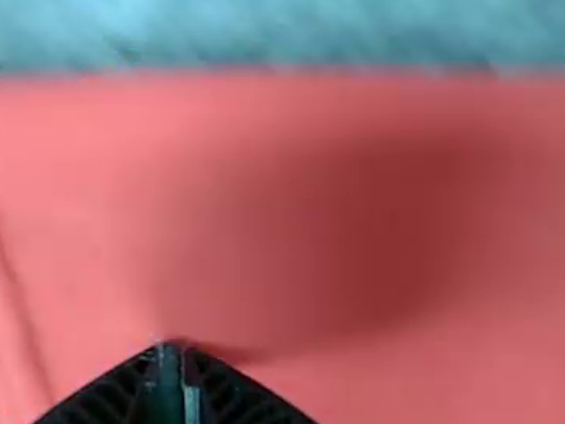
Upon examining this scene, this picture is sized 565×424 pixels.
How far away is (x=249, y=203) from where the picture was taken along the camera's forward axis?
0.393 ft

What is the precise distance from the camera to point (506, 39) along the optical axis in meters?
0.111

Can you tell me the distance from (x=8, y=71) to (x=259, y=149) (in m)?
0.040

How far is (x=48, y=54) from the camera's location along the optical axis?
10.3cm

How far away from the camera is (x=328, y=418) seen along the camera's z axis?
14.8 centimetres

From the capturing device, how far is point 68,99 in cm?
10.7

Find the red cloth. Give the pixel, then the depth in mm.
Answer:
(350, 226), 124 mm

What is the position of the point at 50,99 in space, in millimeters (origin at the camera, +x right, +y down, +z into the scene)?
(-36, -17, 107)

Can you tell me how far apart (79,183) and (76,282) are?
20mm

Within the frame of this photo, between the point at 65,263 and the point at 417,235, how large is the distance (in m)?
0.062

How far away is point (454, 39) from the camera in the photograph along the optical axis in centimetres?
11.0

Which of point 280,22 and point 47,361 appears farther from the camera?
point 47,361

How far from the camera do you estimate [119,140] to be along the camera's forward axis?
11.1cm

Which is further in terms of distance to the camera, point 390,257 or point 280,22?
point 390,257

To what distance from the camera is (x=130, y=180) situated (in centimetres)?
11.5

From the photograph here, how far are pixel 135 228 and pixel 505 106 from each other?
0.063m

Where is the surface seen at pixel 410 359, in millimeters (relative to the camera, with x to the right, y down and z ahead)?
(25, 29, 142)
